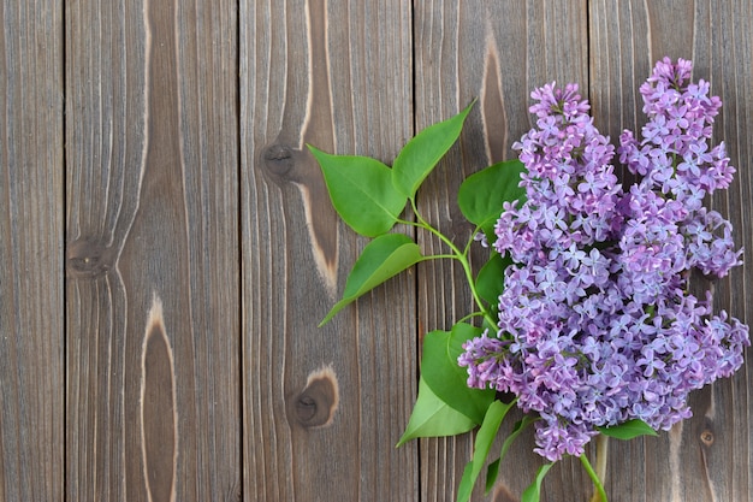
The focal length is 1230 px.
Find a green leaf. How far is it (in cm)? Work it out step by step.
Position in the image: (377, 266)
Opposite edges: (319, 324), (410, 238)
Apparent size = √((410 - 319)² + (324 - 238)²) = 125 px
Actual size ≈ 6.2 cm
Distance = focal length × actual size / apparent size = 1230 × 6.2 / 125 = 61.0 cm
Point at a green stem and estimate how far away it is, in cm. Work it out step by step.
Position in the image: (458, 258)
Opposite edges: (411, 199), (496, 323)
Apparent size = √((496 - 411)² + (323 - 199)²) = 150 px
Actual size ≈ 7.4 cm
Distance = focal length × actual size / apparent size = 1230 × 7.4 / 150 = 60.7 cm
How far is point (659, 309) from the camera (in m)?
0.58
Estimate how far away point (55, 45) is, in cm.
63.5
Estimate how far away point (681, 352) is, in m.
0.56
